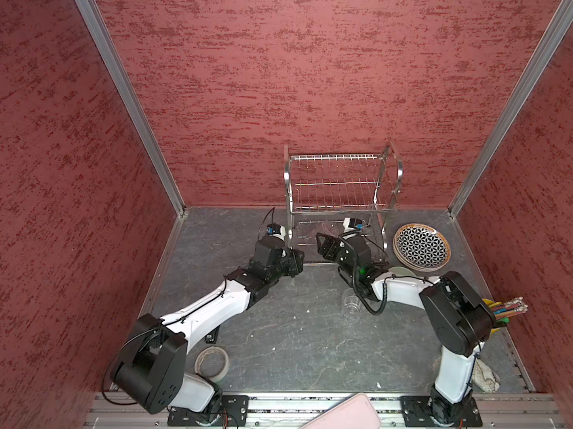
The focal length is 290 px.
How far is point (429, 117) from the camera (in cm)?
94.3
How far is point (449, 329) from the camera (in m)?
0.508
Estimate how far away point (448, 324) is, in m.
0.503
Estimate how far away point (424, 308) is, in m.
0.571
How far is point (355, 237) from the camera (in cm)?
76.9
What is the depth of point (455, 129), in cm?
98.5
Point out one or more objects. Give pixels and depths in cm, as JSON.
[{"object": "white patterned plate", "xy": [414, 244], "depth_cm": 109.0}, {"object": "coloured pens bundle", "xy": [518, 302], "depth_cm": 77.3}]
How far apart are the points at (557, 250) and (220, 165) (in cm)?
109.3
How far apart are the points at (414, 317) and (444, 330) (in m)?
0.436
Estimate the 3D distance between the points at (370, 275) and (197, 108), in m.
0.751
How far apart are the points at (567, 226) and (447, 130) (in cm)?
45.9
